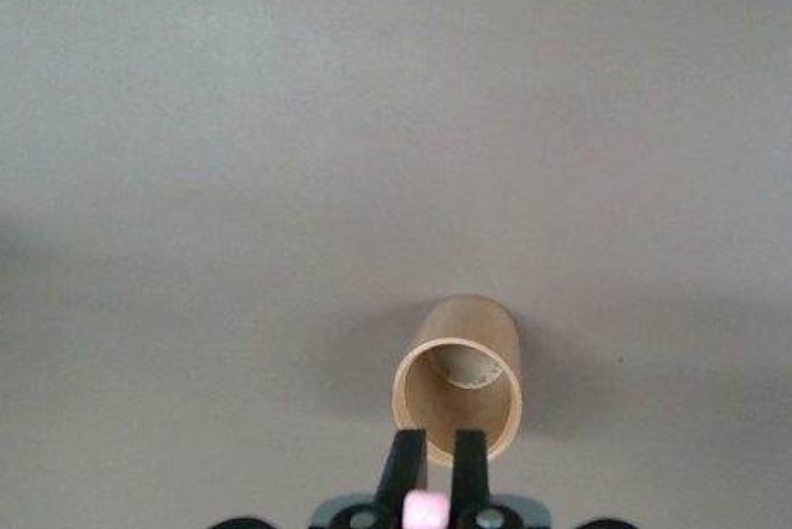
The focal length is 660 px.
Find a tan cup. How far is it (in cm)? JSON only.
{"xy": [459, 377], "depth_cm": 51.0}
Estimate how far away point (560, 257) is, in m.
0.516
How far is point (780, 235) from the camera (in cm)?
50.8
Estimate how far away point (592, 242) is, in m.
0.513
